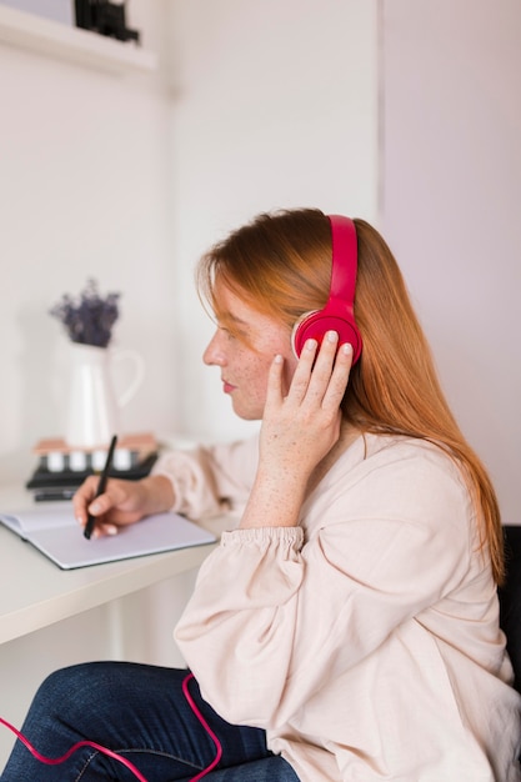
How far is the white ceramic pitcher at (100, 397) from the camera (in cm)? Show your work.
Edge pixels: (102, 348), (103, 448)
Physical size: about 20.8 cm
Apparent size = sqrt((103 - 102)^2 + (448 - 348)^2) = 100 px
Focal length: about 740 px
Distance = focal length * physical size / apparent size = 740 * 20.8 / 100 = 153.9 cm
